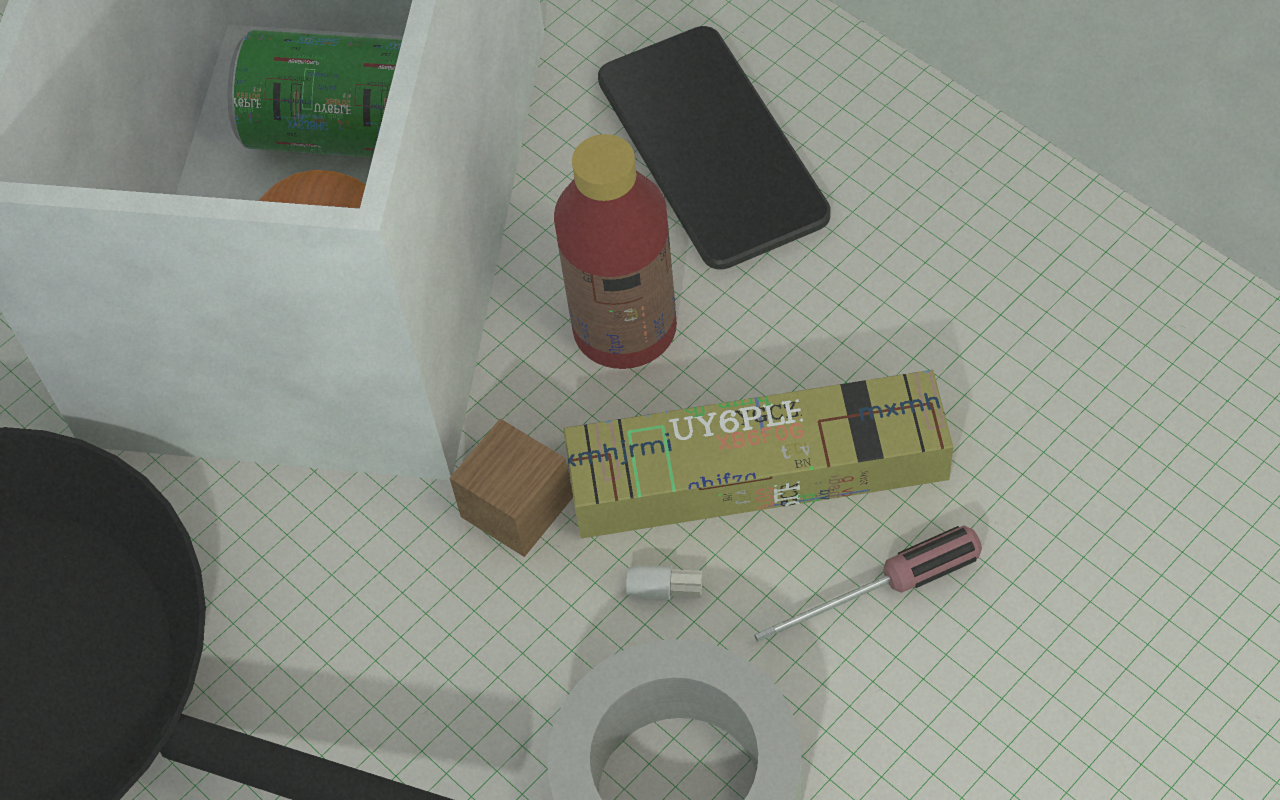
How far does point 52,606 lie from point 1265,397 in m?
0.624

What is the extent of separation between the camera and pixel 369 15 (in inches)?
48.33

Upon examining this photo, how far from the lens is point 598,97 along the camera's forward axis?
3.969 ft

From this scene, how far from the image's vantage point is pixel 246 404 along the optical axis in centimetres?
104.6

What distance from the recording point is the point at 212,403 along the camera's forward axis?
3.445ft

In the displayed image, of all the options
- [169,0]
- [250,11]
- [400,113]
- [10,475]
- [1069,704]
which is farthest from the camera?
[250,11]

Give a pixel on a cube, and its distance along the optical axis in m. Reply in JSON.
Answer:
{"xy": [512, 487], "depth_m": 1.034}

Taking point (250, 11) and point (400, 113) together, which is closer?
point (400, 113)

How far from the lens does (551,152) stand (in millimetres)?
1191

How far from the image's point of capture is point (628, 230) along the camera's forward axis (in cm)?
102.2

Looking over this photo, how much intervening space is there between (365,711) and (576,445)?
0.166 m

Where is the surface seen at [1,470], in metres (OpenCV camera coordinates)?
(-0.325, 0.036, 1.076)

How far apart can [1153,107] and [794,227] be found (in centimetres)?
113.6

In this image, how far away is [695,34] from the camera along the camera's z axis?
121.9 cm

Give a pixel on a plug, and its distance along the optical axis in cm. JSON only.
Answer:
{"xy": [662, 582], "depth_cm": 103.3}

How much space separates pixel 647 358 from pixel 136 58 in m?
0.313

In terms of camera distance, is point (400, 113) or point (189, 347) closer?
point (400, 113)

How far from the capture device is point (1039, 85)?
2193 mm

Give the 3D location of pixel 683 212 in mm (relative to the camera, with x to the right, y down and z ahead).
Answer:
(24, -103, 1154)
